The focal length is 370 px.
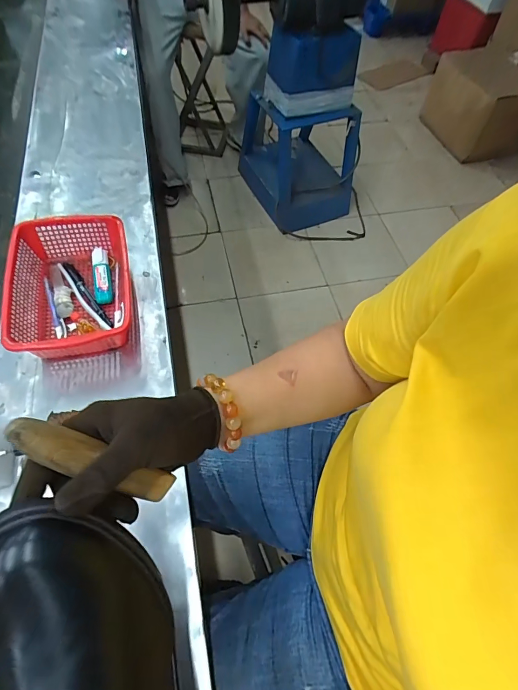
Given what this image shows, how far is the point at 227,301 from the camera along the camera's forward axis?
154.7 centimetres

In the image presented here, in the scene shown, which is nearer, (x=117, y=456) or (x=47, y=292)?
(x=117, y=456)

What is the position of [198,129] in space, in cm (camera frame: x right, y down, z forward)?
(-33.6, -119.3, 203.9)

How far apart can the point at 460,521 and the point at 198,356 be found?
125.6 cm

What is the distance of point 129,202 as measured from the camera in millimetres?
684

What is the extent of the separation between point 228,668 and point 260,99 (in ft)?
5.950

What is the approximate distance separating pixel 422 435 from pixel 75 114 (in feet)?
3.076

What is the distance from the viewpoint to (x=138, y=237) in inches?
24.94

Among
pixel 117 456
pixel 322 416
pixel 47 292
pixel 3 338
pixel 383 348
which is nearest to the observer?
pixel 117 456

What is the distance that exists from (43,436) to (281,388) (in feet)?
0.598

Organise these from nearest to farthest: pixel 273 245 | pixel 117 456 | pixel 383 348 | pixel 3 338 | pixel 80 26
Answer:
1. pixel 117 456
2. pixel 383 348
3. pixel 3 338
4. pixel 80 26
5. pixel 273 245

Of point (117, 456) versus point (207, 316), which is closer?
point (117, 456)

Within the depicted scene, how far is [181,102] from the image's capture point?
7.011 ft

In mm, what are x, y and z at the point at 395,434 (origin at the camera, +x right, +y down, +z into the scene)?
(89, 58, 240)

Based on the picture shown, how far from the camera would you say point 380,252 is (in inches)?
68.38

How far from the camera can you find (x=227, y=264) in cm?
162.1

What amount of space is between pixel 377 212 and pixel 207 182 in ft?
2.932

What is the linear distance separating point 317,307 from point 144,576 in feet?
4.593

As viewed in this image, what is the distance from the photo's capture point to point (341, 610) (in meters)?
0.352

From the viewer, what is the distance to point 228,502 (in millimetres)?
477

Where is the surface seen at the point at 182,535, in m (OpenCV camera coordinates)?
(-0.085, 0.214, 0.413)

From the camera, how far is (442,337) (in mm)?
222

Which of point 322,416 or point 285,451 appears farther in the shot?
point 285,451
